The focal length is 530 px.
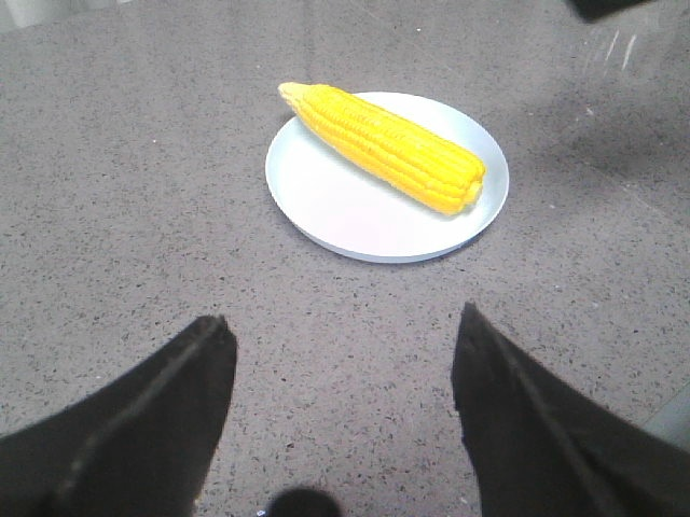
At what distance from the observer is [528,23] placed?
576 mm

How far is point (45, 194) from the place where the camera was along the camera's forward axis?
1.311ft

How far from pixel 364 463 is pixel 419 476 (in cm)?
2.8

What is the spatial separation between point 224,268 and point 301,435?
4.93 inches

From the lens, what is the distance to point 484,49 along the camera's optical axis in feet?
1.781

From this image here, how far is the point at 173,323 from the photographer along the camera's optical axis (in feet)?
1.075

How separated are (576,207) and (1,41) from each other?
0.574 meters

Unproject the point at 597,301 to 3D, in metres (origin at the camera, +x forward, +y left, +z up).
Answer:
(0.341, -0.162, -0.043)

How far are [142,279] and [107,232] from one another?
54 millimetres

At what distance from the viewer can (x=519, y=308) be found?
33.7 centimetres

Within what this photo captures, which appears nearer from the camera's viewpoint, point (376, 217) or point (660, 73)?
point (376, 217)

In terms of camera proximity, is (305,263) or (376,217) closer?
(305,263)

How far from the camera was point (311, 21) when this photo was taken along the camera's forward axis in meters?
0.577

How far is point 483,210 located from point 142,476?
13.28 inches

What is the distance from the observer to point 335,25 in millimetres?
572

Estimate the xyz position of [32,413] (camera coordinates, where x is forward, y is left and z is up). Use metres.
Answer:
(0.290, 0.170, -0.097)

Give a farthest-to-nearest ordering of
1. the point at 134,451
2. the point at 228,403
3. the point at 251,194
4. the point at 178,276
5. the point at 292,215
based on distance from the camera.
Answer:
the point at 251,194 → the point at 292,215 → the point at 178,276 → the point at 228,403 → the point at 134,451

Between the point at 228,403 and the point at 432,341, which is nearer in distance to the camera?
the point at 228,403

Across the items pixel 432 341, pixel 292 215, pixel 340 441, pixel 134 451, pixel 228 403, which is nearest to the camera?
pixel 134 451

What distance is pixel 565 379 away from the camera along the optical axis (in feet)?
1.003

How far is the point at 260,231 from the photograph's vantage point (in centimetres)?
37.7

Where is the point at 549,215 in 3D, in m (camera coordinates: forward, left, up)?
(0.390, -0.149, 0.014)

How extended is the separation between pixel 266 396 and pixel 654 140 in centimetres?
37.9
